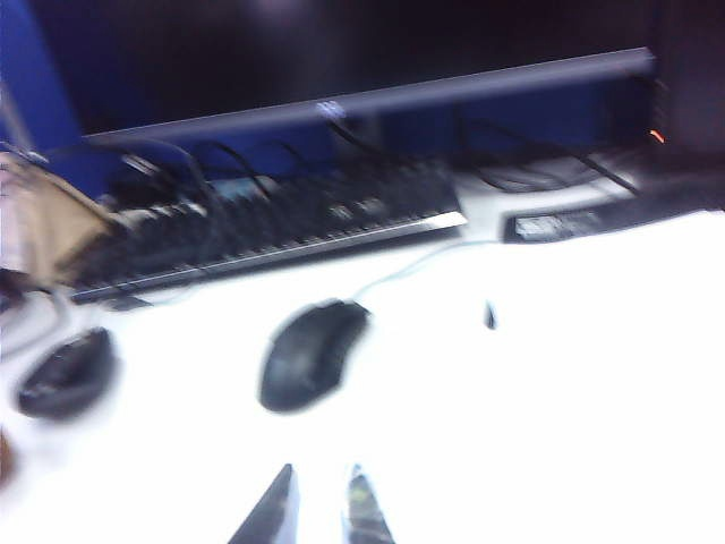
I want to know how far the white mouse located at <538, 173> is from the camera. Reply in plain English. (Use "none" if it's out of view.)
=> none
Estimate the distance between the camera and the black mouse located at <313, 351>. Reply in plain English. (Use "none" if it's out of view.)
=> About 371 mm.
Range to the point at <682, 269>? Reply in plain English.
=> 423 mm from the camera.
